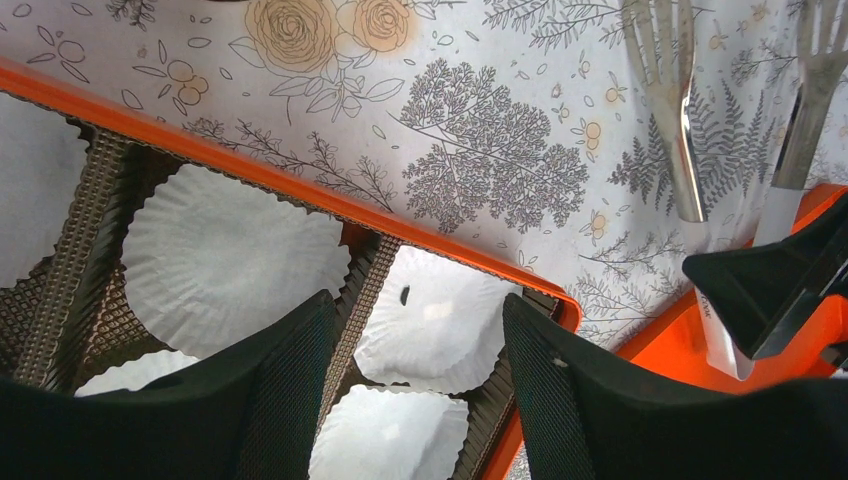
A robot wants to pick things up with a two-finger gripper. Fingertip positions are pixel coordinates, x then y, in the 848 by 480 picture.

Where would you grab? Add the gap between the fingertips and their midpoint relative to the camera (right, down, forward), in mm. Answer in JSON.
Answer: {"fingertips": [[663, 195], [701, 174]], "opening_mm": 36, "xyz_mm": [178, -42, 296]}

